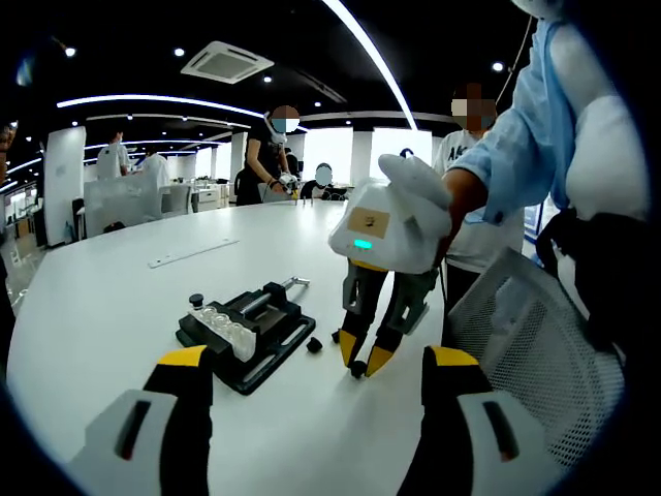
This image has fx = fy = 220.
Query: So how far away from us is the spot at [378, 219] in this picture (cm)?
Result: About 12.4 cm.
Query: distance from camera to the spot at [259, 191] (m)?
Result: The camera is 1.566 m from the spot at [259, 191].
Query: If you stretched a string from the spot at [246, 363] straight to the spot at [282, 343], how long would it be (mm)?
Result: Around 58 mm, point to point.
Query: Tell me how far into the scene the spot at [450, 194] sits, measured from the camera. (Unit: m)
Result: I'd estimate 0.110 m.
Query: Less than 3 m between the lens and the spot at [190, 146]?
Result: no
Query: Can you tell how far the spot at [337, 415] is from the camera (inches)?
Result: That's 6.4 in.
